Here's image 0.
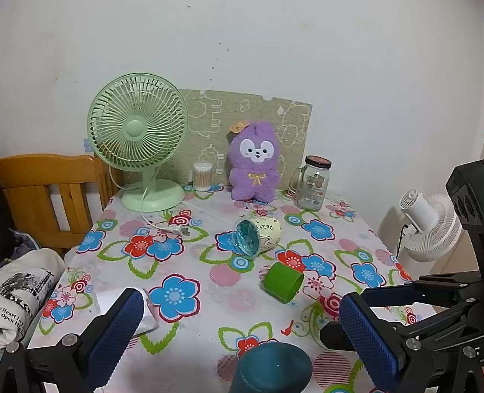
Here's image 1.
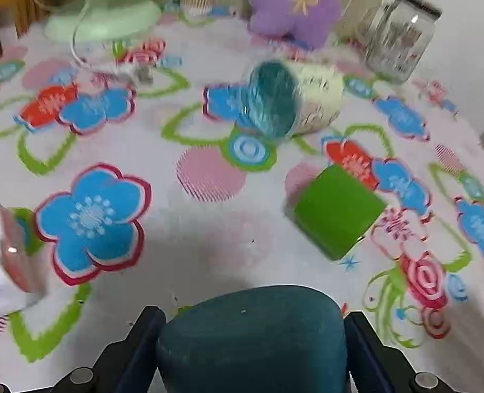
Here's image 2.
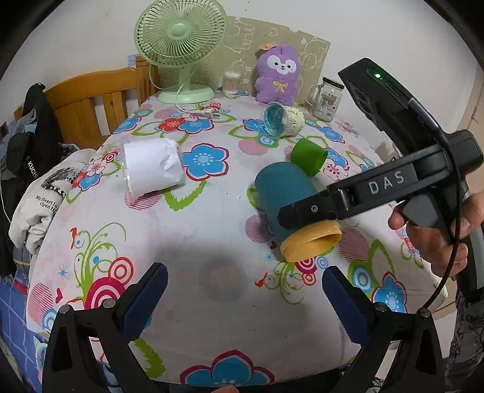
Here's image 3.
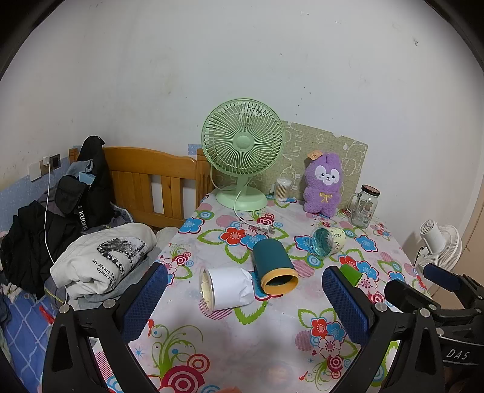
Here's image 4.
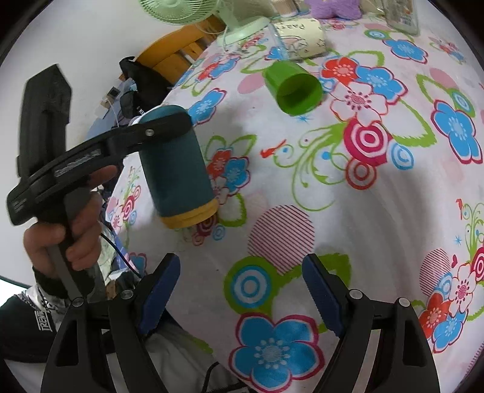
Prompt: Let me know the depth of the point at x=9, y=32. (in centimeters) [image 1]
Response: about 44.7 cm

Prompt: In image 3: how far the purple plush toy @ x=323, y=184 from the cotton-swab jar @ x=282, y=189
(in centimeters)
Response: about 14.9 cm

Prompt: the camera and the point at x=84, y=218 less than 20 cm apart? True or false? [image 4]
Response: true

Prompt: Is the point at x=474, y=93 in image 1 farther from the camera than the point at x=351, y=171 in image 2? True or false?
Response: true

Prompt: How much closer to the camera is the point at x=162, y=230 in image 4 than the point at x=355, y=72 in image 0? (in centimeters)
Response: 37.5 cm

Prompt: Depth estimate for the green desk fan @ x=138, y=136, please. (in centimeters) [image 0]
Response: about 42.5 cm

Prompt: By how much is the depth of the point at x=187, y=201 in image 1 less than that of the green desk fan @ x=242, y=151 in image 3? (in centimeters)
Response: 22.1 cm

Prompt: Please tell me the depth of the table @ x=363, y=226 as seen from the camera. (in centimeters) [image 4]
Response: about 12.0 cm

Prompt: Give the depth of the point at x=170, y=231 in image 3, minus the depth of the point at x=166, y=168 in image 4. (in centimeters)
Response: 53.9 cm

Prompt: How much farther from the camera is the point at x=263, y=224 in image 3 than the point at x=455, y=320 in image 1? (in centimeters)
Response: 27.7 cm

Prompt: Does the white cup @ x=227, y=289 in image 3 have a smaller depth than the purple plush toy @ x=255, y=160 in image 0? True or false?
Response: true

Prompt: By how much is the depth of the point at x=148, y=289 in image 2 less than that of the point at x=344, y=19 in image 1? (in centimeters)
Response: 41.2 cm

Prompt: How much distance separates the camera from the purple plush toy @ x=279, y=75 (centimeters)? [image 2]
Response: about 43.4 cm

